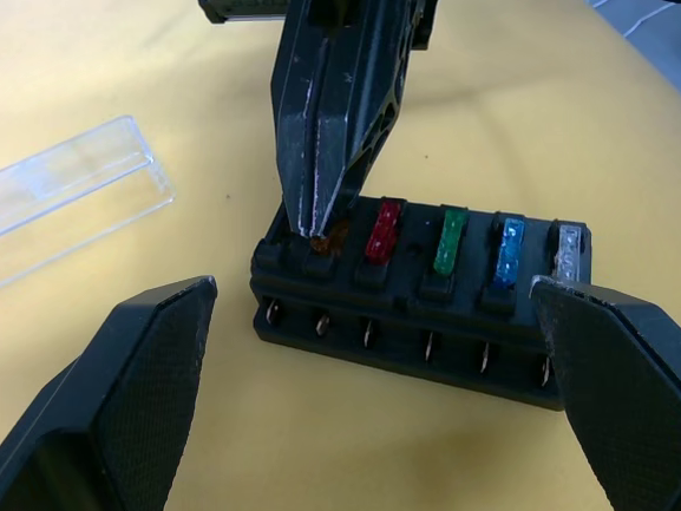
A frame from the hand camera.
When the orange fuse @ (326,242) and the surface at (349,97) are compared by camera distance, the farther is the orange fuse @ (326,242).
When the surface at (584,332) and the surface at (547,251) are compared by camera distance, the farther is the surface at (547,251).
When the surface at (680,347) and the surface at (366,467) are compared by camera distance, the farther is the surface at (366,467).
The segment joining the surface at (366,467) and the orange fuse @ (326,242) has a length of 6 cm.
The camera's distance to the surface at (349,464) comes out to 13 cm.
